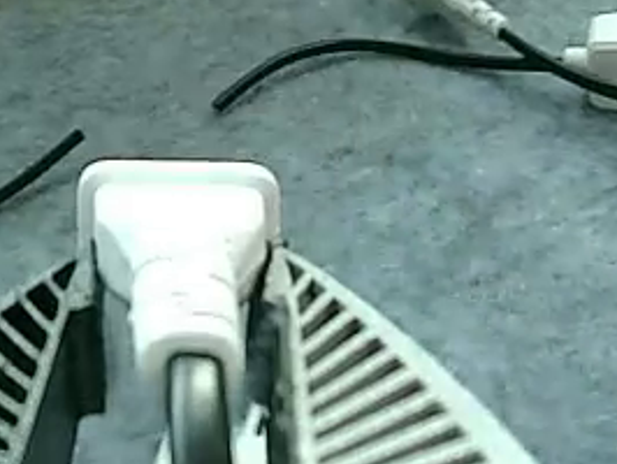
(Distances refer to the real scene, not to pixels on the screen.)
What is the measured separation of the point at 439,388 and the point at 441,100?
0.263 m

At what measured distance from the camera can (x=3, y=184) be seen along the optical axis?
1.037ft

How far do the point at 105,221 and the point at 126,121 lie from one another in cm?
22.6

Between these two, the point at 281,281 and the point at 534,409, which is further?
the point at 534,409

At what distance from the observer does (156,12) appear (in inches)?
15.39

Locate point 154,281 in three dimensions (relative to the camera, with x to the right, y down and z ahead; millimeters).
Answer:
(-17, 6, 119)

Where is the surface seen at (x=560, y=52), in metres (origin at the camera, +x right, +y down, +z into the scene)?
(0.087, -0.063, 0.376)

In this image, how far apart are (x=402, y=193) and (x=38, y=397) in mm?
231

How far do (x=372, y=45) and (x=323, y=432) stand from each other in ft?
0.947

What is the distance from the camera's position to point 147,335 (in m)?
0.114

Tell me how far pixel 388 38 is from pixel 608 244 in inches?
4.49

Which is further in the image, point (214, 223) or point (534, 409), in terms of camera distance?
point (534, 409)

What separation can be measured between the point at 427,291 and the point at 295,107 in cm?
8.7

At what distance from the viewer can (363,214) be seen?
31.8 cm

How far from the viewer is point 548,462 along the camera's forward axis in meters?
0.265

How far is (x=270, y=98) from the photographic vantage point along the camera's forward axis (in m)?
0.356

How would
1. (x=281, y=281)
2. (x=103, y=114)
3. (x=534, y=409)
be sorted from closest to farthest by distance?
(x=281, y=281), (x=534, y=409), (x=103, y=114)

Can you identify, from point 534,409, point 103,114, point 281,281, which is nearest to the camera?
point 281,281

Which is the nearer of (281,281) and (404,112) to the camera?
(281,281)

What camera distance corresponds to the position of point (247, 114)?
0.350 metres

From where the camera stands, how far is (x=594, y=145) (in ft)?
1.123

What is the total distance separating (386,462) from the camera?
9.4cm

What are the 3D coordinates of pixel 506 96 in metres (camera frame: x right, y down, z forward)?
(0.066, -0.046, 0.359)
